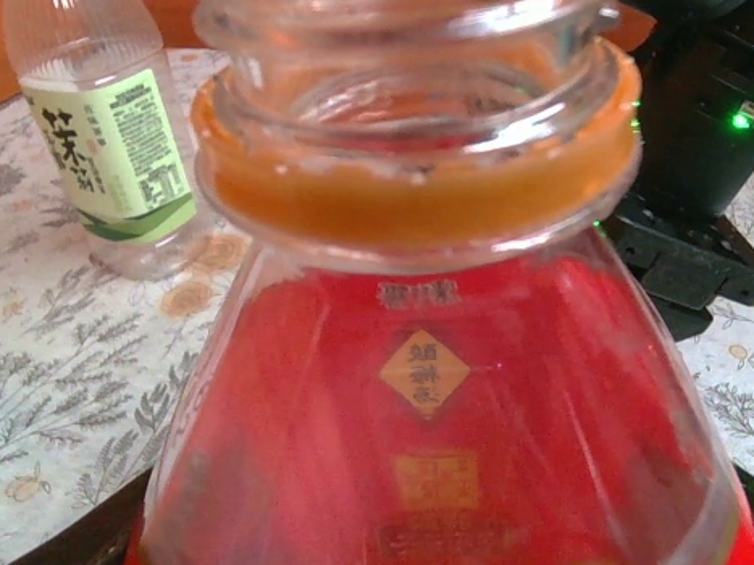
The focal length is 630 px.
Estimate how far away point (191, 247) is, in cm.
37.0
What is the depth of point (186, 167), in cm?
34.9
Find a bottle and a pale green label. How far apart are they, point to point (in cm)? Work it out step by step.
Bottle: at (83, 36), depth: about 28.8 cm
Pale green label: at (108, 136), depth: about 30.4 cm
Difference in the image plane: about 4.4 cm
Depth difference = 30.4 - 28.8 = 1.6 cm
Total distance = sqrt(difference in the image plane^2 + depth difference^2) = sqrt(4.4^2 + 1.6^2) = 4.7 cm
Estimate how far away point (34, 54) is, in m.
0.288
